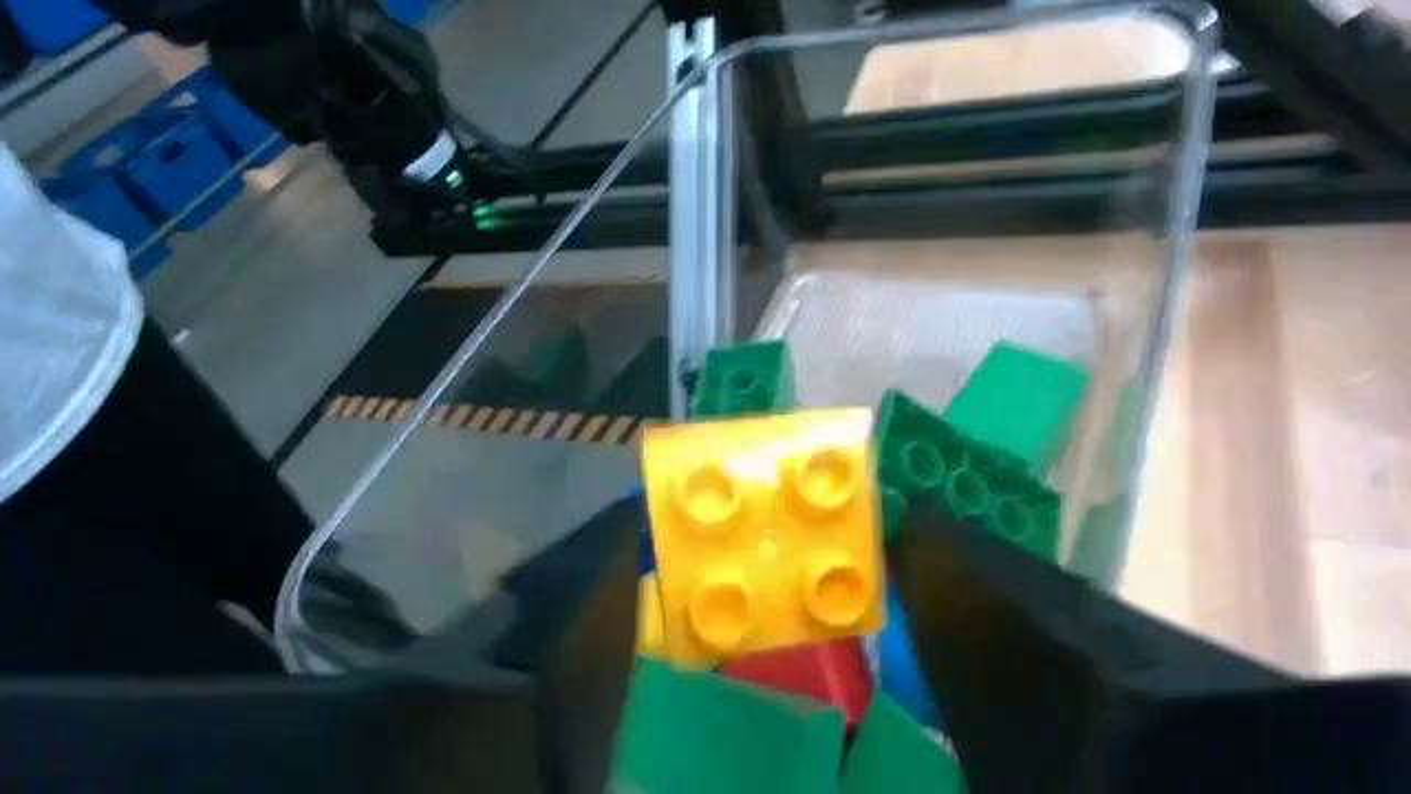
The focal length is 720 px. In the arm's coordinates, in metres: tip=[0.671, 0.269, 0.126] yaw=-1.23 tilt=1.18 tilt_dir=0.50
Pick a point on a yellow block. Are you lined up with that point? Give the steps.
Yellow block: at (761, 537)
Spot straight below the gripper: (778, 521)
Gap right in the image ≈ 0.000 m
Gap up in the image ≈ -0.007 m
Image right, in the arm's axes = (cos(yaw), sin(yaw)) = (cos(-1.23), sin(-1.23)) = (0.334, -0.942)
Image up, in the arm's axes = (-sin(yaw), cos(yaw)) = (0.942, 0.334)
Move = gap right × image right + gap up × image up = 0.000 × (0.334, -0.942) + (-0.007) × (0.942, 0.334) = (-0.007, -0.002) m
Target = tip + move = (0.671, 0.269) + (-0.007, -0.002) = (0.664, 0.267) m
Length of the move = √((-0.007)² + (-0.002)²) = 0.007 m
Lined up (within 0.02 m)? 0.007 < 0.02, so yes
